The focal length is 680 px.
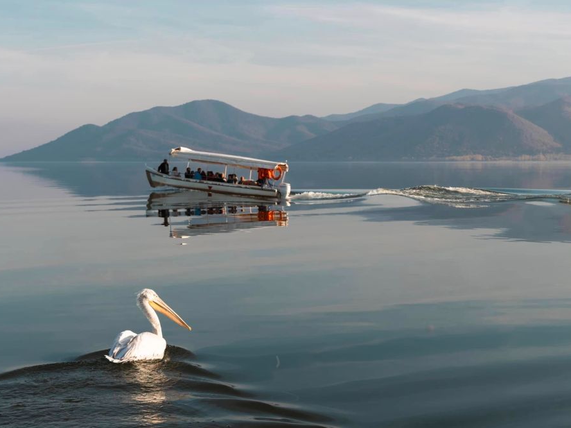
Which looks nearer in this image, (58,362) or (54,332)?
(58,362)

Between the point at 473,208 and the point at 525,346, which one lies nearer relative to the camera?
the point at 525,346

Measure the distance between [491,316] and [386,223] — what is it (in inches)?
820

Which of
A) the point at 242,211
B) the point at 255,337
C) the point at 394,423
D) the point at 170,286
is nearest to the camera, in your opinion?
the point at 394,423

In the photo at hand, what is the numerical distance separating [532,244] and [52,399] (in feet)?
72.5

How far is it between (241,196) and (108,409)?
1934 inches

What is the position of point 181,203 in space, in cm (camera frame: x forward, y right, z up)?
(5297, -804, 84)

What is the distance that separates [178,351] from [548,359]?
23.3ft

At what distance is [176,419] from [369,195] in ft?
172

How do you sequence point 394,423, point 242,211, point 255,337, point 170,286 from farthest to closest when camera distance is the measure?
1. point 242,211
2. point 170,286
3. point 255,337
4. point 394,423

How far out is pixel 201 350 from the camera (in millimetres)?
13700

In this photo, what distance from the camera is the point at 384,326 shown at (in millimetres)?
15303

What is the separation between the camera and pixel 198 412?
33.7 ft

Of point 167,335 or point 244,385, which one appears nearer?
point 244,385

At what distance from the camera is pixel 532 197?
55.3 m

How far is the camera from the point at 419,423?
33.1 feet

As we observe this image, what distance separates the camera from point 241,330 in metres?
15.1

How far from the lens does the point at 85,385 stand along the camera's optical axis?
1136 centimetres

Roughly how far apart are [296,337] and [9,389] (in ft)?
18.9

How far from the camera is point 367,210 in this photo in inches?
1795

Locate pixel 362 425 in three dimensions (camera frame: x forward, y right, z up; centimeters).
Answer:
(1004, 113, -310)

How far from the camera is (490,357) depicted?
1299 centimetres

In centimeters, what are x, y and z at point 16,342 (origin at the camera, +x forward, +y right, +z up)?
(1435, -561, -269)
